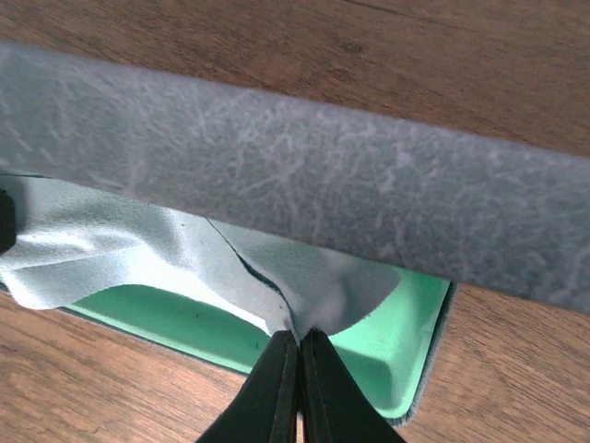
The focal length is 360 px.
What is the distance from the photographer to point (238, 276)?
0.095 metres

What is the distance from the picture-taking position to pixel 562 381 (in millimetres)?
119

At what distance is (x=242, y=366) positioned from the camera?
0.124 metres

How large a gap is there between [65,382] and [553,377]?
0.190 meters

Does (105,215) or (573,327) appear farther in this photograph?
(573,327)

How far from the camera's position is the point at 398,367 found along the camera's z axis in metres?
0.122

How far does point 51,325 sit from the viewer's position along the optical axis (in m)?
0.153

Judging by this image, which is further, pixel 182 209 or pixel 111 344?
pixel 111 344

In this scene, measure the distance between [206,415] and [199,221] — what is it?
9.5 centimetres

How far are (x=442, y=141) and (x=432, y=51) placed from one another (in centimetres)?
9.4

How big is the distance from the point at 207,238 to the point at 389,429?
2.39 inches

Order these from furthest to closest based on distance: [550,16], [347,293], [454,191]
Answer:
[550,16]
[347,293]
[454,191]

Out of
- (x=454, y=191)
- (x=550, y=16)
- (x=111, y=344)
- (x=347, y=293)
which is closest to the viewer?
(x=454, y=191)

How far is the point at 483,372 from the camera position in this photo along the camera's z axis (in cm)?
12.3

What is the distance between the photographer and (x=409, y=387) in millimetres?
113

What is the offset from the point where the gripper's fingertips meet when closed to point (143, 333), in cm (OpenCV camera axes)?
(-5.3, 0.4, 2.7)

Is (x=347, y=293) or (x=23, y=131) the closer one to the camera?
(x=23, y=131)

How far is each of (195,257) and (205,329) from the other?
41 millimetres

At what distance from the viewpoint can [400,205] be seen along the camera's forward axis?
0.041 m

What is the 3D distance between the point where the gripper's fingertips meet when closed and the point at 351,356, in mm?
42

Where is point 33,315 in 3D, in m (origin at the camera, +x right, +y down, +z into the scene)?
(-0.112, 0.040, 0.154)

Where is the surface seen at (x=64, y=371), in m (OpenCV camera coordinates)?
(-0.099, 0.065, 0.154)

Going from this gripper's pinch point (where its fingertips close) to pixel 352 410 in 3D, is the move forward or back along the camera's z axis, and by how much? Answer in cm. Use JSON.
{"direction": "back", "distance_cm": 3.8}

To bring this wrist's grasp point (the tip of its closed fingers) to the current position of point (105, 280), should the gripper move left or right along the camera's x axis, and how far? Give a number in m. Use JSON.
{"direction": "left", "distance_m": 0.059}

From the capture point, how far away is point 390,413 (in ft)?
0.375

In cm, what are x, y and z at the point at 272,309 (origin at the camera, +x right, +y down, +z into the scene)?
(-0.5, 2.3, 9.4)
